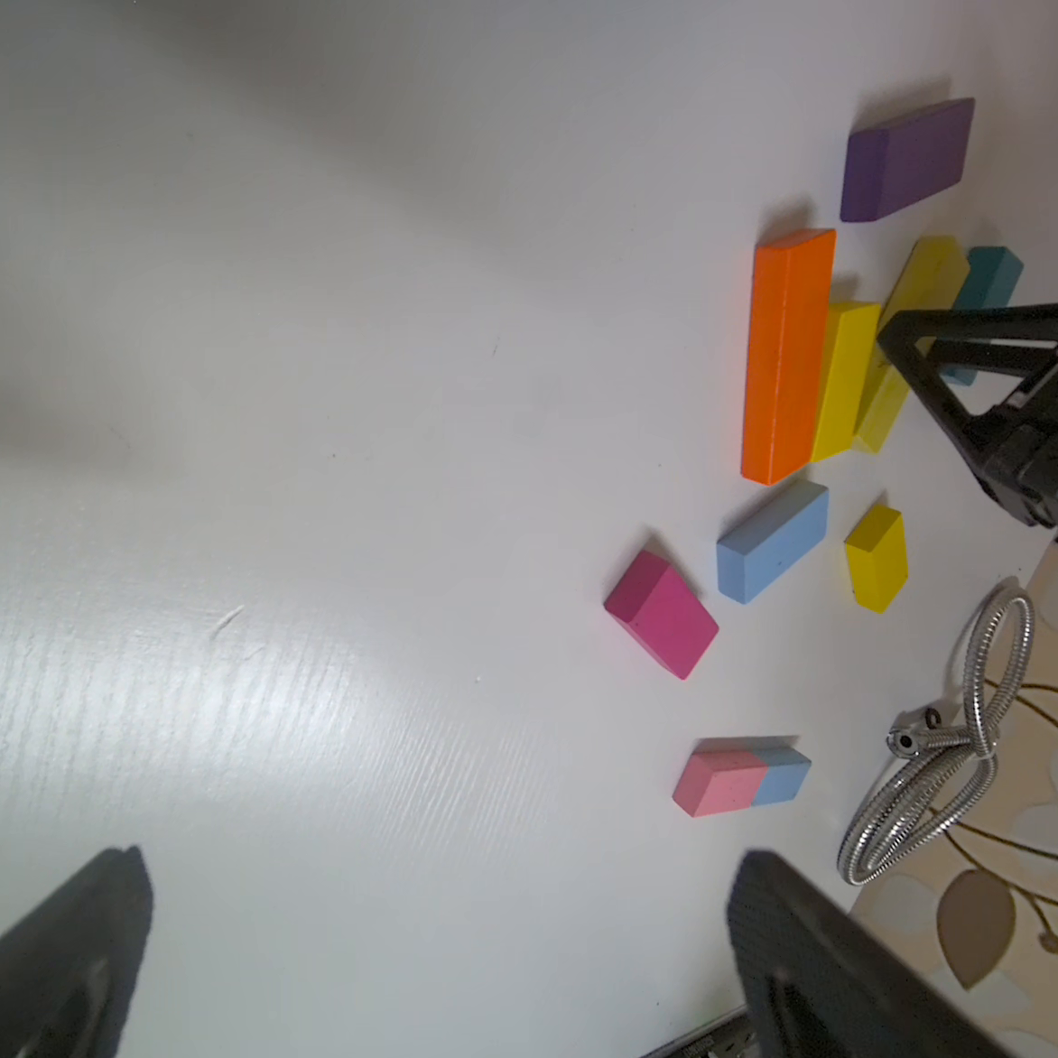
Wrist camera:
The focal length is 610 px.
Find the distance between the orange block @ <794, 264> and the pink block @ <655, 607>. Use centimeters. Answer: 12.8 cm.
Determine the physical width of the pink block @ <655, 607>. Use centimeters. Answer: 3.0 cm.
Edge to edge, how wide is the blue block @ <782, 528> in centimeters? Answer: 3.1 cm.
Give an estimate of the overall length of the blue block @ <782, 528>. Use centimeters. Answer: 6.6 cm.
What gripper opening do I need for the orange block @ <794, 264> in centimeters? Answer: 2.9 cm.
